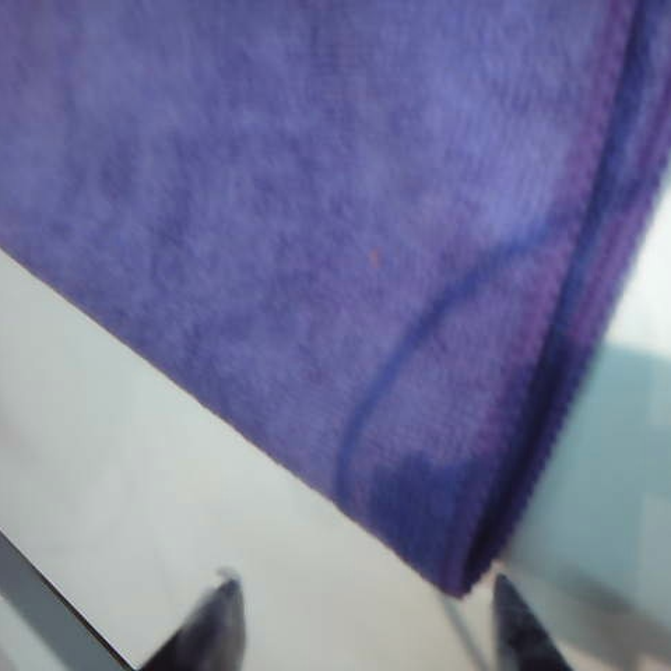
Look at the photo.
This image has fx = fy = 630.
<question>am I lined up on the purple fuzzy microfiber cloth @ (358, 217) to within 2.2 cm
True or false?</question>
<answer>False</answer>
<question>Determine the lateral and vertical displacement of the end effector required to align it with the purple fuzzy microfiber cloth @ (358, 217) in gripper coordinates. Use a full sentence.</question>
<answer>To line the gripper up with the purple fuzzy microfiber cloth @ (358, 217) in its own frame, it should move 7 mm left and 34 mm up.</answer>
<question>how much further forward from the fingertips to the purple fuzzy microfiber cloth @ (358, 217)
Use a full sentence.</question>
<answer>To be level with the purple fuzzy microfiber cloth @ (358, 217), the gripper must still advance 62 mm.</answer>
